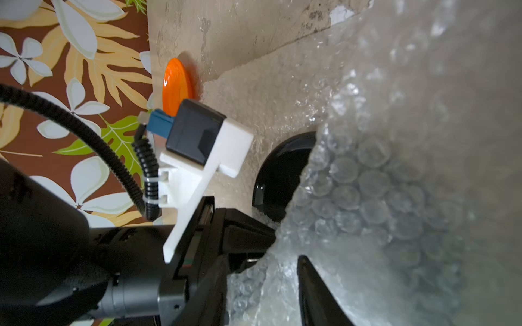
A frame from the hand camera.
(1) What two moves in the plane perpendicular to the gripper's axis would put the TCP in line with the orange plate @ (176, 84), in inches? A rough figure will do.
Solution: left 6 / up 2
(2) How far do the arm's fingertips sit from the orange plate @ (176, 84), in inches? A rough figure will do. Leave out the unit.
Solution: 14
